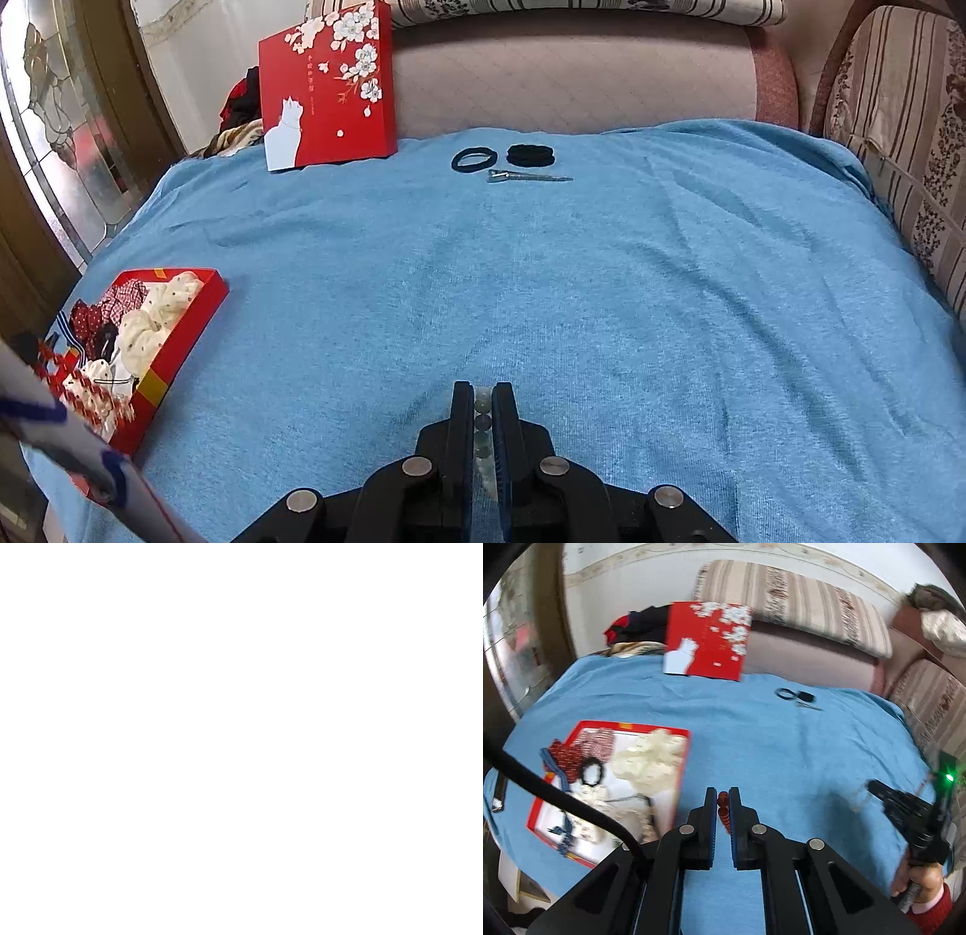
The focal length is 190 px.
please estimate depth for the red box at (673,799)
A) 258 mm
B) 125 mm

A)

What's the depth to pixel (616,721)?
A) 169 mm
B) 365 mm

B)

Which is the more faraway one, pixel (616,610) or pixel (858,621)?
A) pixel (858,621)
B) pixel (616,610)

B)

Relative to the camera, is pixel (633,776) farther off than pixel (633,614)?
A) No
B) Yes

A)

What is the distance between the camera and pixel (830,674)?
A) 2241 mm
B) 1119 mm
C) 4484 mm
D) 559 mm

D)

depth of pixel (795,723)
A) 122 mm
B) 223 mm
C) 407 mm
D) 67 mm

C)

